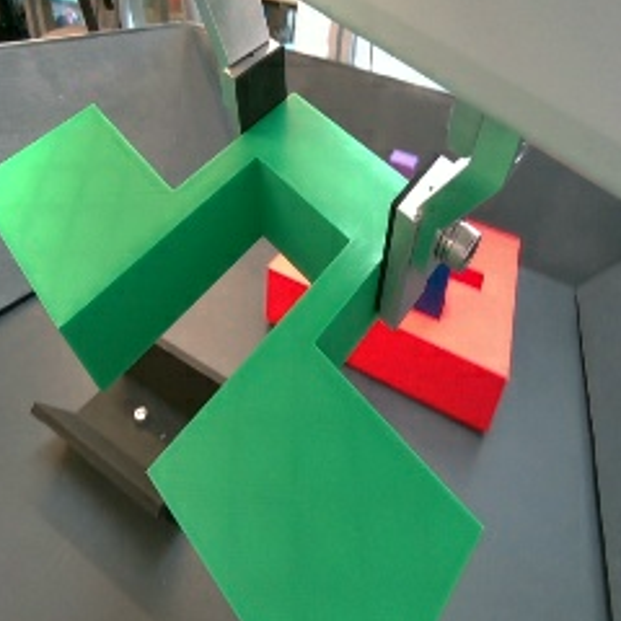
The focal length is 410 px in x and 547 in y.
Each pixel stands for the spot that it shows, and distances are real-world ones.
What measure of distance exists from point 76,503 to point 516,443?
0.361 meters

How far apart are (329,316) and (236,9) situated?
0.086 metres

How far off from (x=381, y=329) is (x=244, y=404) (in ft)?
0.907

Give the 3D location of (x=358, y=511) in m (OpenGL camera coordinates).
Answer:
(0.011, -0.036, -0.095)

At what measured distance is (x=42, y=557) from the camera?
0.253m

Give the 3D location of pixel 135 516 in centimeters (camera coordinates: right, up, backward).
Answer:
(-12.3, -10.9, -27.9)

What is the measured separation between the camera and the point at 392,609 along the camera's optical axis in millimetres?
87

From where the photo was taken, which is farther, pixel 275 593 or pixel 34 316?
pixel 34 316

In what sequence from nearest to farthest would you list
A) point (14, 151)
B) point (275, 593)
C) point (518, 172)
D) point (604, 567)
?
point (275, 593)
point (604, 567)
point (14, 151)
point (518, 172)

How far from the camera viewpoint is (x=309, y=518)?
0.095 meters

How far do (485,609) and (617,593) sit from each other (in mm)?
90

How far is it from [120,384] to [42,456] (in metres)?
0.069

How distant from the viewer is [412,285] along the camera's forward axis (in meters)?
0.127

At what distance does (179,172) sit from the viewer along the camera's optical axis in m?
0.599

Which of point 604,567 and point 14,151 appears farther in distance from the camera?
point 14,151

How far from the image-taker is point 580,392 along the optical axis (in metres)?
0.420

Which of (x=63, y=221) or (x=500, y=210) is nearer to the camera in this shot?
(x=63, y=221)

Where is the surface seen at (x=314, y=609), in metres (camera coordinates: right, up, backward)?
(0.001, -0.049, -0.087)

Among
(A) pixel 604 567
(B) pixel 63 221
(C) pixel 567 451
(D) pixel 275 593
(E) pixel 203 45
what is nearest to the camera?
(D) pixel 275 593

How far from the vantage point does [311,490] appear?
0.320ft

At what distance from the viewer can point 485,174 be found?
0.319ft

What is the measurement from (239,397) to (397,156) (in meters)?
0.429

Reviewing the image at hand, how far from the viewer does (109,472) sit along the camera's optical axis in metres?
0.258
